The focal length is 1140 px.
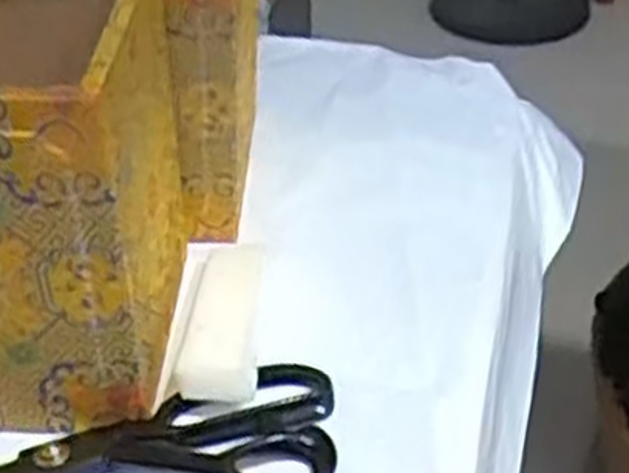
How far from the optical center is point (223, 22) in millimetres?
584

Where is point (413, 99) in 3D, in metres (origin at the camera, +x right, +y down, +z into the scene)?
(0.067, -0.092, 0.781)

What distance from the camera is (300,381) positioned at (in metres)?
0.561

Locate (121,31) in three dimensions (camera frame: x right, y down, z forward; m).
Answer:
(-0.080, -0.085, 0.477)

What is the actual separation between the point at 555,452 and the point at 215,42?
1.008m

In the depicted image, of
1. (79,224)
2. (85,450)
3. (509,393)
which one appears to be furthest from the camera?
(509,393)

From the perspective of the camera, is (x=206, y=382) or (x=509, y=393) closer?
(x=206, y=382)

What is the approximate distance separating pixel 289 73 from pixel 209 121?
0.190 meters

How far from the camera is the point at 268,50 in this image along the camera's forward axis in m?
0.836

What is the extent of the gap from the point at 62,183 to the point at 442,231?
10.75 inches

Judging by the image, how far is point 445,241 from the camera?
0.657 metres

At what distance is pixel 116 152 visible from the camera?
1.539 feet

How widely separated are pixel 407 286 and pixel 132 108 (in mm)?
204

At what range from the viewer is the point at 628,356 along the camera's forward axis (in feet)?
4.402

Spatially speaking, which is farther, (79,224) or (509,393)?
(509,393)

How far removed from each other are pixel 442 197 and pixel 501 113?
12.6 centimetres

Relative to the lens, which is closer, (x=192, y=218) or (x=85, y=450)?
(x=85, y=450)

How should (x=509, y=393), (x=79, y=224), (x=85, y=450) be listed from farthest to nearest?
(x=509, y=393), (x=85, y=450), (x=79, y=224)

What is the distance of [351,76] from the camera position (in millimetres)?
793

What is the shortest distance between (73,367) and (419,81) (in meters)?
0.386

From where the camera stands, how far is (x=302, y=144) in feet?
2.361

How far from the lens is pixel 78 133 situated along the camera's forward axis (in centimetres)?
44.3

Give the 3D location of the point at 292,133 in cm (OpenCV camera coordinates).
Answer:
(-1.4, -6.5, 72.7)
